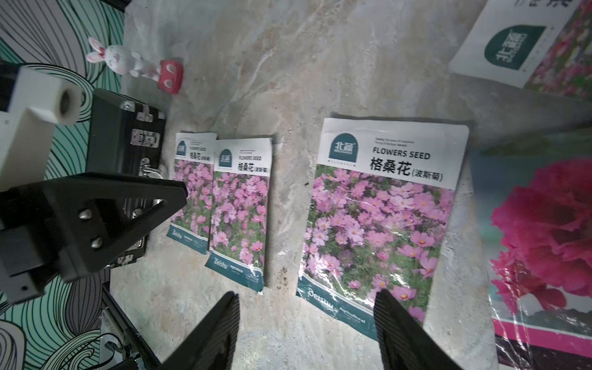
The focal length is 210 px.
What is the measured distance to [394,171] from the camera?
0.168 m

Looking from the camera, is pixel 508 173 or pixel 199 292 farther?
pixel 199 292

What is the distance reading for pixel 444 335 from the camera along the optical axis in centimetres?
14.8

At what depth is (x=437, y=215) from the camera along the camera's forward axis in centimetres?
15.1

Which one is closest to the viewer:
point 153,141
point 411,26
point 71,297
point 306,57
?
point 411,26

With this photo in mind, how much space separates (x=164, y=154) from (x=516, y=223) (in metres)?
0.477

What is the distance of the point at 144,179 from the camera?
18.0 centimetres

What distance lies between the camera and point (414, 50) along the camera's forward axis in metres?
0.163

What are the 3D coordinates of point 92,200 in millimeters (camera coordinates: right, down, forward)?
(-149, 10, 157)

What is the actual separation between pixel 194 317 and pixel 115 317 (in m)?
0.376

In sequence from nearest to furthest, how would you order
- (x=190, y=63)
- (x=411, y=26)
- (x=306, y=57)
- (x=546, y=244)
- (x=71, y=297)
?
(x=546, y=244), (x=411, y=26), (x=306, y=57), (x=190, y=63), (x=71, y=297)

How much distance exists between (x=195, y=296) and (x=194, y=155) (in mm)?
208

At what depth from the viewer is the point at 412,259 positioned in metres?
0.160

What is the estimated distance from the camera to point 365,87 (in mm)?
185

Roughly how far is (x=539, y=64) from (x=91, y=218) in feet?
1.029

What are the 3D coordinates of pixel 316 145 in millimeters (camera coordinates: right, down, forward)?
(22, -37, 211)

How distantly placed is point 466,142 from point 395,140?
0.152ft

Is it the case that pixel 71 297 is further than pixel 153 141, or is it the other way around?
pixel 71 297

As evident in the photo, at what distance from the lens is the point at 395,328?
0.238ft

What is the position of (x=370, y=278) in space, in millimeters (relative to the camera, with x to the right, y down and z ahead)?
(64, 75, 177)

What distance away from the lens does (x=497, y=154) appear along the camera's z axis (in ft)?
0.433

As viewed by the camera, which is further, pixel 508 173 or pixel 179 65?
pixel 179 65

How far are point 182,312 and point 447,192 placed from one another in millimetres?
411
